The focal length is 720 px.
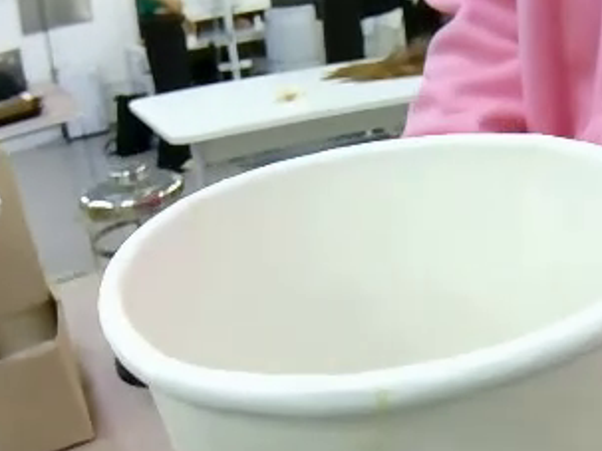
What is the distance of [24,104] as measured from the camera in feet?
6.625

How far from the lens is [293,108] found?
5.341 ft

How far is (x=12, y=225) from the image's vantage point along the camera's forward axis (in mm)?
565

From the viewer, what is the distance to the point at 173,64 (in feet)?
14.285

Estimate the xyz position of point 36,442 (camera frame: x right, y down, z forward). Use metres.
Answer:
(-0.213, 0.165, 0.533)

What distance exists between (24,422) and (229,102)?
1.339 m

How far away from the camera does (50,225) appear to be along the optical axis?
3820 millimetres

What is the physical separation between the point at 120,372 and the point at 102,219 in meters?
0.152

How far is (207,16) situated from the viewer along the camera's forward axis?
4.819 metres

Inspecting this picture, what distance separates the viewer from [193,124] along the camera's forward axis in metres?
1.615

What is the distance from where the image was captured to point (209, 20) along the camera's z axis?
503.5cm

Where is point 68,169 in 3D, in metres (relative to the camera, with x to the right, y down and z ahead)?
(-1.613, -0.407, 4.870)

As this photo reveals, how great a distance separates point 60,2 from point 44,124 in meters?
4.581

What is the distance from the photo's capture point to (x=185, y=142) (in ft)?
5.017

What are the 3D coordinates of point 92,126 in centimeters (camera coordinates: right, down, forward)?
(-175.5, -85.1, 591.6)
